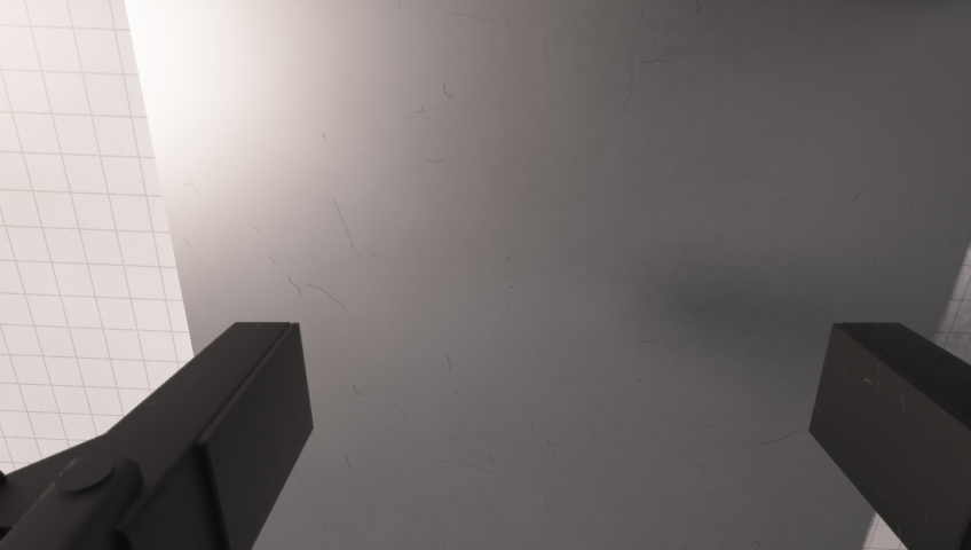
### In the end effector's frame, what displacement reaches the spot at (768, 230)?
right 2.5 inches; up 0.3 inches; forward 2.6 inches

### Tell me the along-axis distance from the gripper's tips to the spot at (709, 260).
2.6 inches

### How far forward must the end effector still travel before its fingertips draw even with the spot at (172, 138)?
2.6 inches

